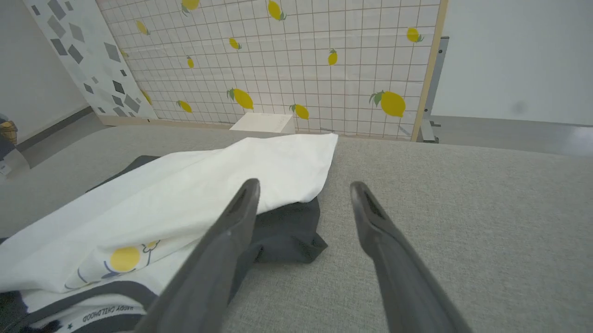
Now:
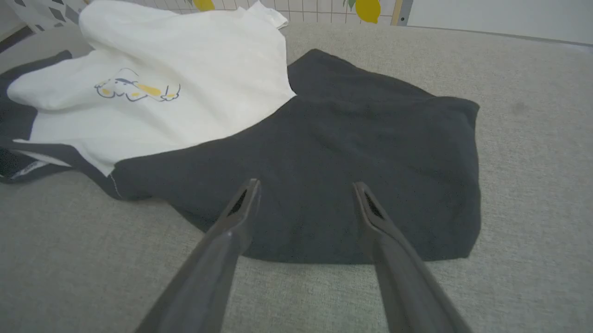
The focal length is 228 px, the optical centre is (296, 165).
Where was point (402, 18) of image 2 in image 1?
[425, 110]
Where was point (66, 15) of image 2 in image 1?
[125, 101]
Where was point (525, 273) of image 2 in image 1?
out of view
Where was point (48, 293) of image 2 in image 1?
out of view
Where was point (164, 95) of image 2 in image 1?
hidden
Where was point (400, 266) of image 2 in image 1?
on the gripper
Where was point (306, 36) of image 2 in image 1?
[344, 164]
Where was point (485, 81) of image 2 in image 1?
[546, 233]
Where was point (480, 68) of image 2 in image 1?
[536, 212]
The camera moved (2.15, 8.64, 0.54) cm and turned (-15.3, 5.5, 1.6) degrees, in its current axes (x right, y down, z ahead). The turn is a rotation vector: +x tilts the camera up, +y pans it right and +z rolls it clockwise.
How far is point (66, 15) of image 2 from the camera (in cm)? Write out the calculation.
In image 1: (125, 101)
Lens distortion: too large to triangulate
Depth ≈ 98.8 cm
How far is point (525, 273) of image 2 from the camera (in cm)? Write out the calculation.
In image 1: out of view, so can't triangulate
Depth ≈ 12.5 cm
